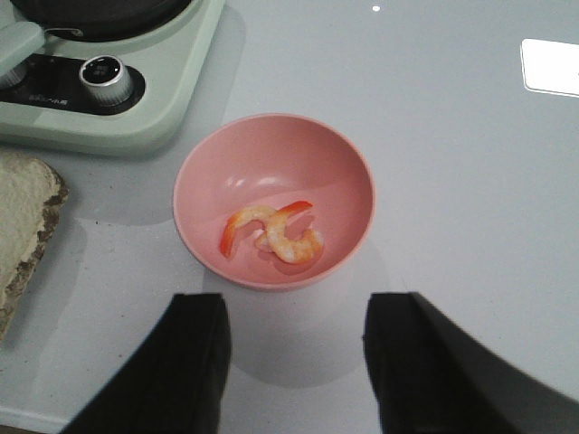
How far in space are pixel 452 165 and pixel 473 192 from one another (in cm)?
2.9

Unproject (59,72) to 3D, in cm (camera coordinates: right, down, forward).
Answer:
(-17.4, -10.3, 34.5)

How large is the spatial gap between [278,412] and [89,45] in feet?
1.016

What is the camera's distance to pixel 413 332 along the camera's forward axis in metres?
0.094

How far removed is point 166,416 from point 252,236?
0.260 metres

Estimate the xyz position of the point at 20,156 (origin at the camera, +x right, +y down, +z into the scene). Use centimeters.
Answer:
(-19.6, -3.7, 33.1)

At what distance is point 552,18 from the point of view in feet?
1.516

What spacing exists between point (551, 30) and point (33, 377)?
21.48 inches

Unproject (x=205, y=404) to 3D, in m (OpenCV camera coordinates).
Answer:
(-0.015, 0.037, 0.084)

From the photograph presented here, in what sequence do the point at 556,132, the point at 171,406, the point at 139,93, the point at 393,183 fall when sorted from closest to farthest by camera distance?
the point at 171,406 → the point at 139,93 → the point at 393,183 → the point at 556,132

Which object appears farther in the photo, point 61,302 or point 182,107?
point 182,107

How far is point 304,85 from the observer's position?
42.0 centimetres

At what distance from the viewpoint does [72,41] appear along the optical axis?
0.361m

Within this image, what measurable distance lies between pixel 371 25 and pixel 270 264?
11.15 inches

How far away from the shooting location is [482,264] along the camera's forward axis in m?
0.330

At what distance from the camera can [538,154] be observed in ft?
1.243

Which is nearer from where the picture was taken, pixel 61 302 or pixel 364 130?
pixel 61 302

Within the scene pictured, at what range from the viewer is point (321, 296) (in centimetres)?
32.0

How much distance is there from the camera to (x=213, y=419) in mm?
92

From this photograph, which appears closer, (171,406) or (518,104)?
(171,406)

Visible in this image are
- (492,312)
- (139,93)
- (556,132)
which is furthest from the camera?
(556,132)

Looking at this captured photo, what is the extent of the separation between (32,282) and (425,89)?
0.365m

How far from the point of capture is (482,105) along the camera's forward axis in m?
0.406
